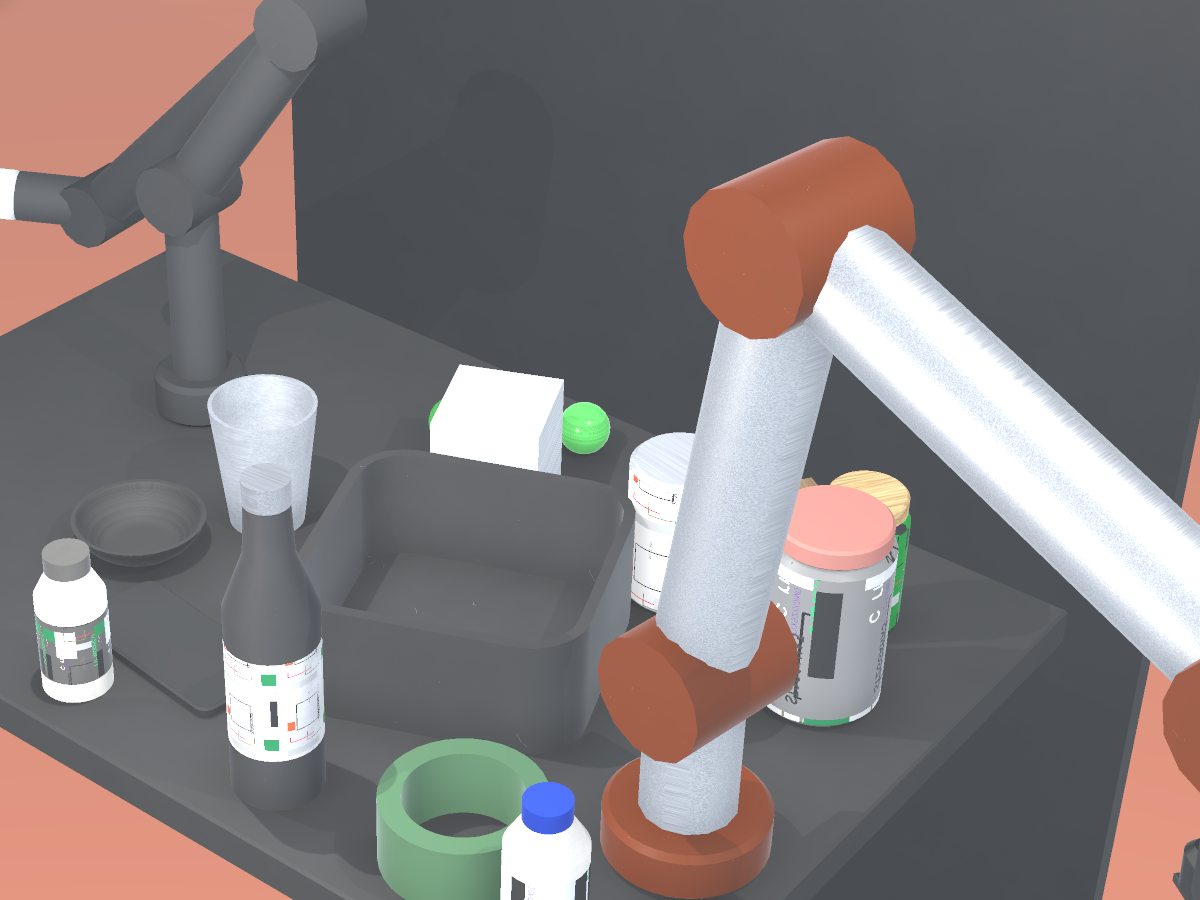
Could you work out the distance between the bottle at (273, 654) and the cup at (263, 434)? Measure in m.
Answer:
0.28 metres
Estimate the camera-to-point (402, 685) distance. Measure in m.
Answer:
1.59 metres
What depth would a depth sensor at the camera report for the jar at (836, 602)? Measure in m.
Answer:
1.57 metres
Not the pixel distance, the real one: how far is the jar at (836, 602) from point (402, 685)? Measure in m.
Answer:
0.28 metres
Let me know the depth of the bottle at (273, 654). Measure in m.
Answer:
1.48 metres
